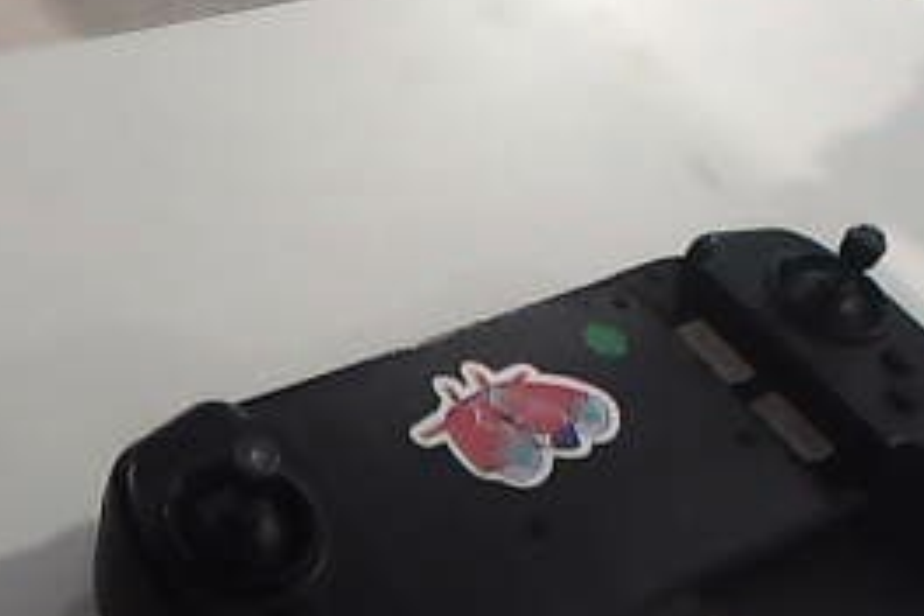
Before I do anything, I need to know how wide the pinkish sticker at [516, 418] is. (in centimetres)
3.6
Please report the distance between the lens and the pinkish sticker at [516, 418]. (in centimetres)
34.7
